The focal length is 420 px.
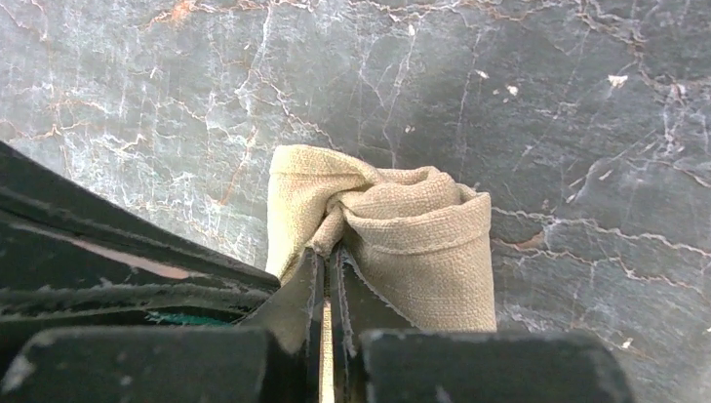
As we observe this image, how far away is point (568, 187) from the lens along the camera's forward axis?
122 millimetres

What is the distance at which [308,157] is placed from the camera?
0.139 m

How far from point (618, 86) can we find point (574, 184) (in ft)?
0.092

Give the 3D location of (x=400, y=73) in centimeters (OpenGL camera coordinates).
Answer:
(1.5, 4.4, -14.8)

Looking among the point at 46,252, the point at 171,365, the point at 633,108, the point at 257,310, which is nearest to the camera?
the point at 171,365

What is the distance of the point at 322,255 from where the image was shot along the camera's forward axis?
13.0 centimetres

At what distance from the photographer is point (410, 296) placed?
12.3 cm

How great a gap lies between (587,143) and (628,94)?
0.015 m

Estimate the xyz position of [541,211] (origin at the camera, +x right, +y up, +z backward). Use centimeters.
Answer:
(5.4, -0.3, -12.5)

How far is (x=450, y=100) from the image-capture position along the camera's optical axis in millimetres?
139

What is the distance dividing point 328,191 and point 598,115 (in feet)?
0.261

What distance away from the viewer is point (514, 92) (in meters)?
0.129

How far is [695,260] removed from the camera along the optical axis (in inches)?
4.25

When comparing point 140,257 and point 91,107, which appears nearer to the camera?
point 140,257

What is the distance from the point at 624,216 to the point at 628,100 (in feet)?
0.100

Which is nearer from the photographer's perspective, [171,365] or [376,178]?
[171,365]

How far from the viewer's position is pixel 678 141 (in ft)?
0.358

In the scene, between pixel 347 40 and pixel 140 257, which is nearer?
pixel 140 257

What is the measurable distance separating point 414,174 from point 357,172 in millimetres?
18

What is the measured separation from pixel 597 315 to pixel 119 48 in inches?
10.44

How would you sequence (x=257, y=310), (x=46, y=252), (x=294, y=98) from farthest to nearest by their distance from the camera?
(x=294, y=98) > (x=257, y=310) > (x=46, y=252)

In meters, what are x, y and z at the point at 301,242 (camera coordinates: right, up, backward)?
(-0.018, -0.014, -0.138)

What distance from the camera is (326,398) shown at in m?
0.085
